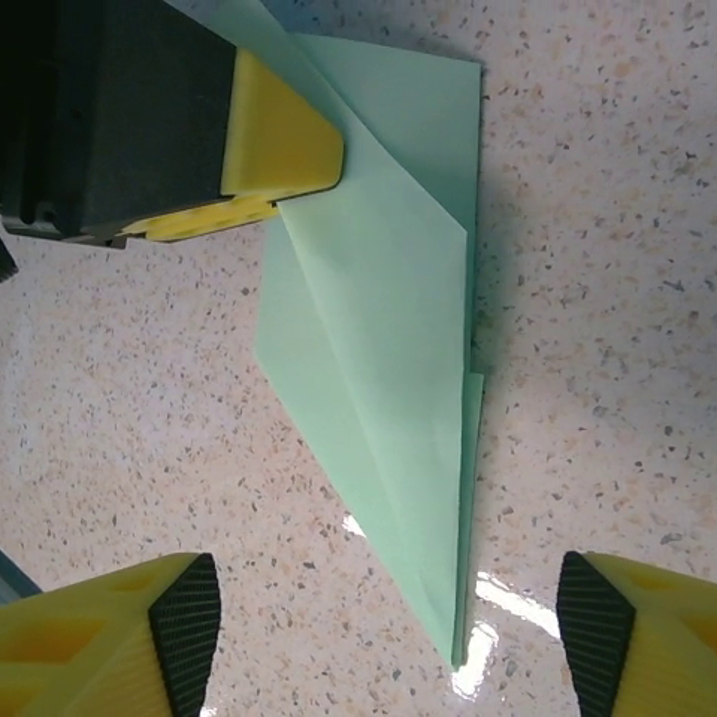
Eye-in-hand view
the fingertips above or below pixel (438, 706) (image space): above
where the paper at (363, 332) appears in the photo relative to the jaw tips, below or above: above
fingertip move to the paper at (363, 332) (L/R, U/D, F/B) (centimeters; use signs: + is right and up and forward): -1, 0, 9
